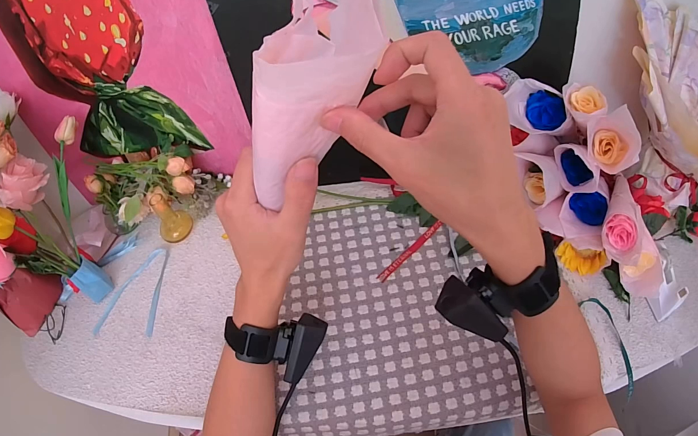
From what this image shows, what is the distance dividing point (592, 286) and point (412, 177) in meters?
0.373

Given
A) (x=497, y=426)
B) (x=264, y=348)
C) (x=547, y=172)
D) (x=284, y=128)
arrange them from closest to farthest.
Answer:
(x=284, y=128) < (x=264, y=348) < (x=547, y=172) < (x=497, y=426)

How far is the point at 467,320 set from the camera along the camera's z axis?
0.808 ft

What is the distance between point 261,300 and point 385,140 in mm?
179

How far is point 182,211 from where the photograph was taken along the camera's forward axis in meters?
0.513

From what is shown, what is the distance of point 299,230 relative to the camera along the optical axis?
0.898 ft

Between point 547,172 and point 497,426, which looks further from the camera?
point 497,426

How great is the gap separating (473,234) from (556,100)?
294mm

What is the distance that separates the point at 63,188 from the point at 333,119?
42.8cm

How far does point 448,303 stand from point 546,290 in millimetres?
75

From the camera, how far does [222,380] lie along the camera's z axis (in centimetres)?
30.2

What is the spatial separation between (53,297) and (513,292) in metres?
0.671

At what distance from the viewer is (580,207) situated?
0.399 meters

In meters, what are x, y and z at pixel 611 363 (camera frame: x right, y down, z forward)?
(0.342, 0.169, 0.329)

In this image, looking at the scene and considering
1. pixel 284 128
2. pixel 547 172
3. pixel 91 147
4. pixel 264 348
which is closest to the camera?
pixel 284 128

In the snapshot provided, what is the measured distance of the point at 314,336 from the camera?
0.324m

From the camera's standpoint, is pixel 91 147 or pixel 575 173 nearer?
pixel 575 173

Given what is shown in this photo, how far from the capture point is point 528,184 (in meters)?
0.449

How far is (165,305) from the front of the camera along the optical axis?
44.2 cm

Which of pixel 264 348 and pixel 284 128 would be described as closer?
pixel 284 128

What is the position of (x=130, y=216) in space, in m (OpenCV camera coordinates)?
(-0.326, -0.011, 0.457)

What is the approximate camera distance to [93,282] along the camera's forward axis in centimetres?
43.3

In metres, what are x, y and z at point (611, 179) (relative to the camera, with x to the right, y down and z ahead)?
(0.414, -0.075, 0.442)
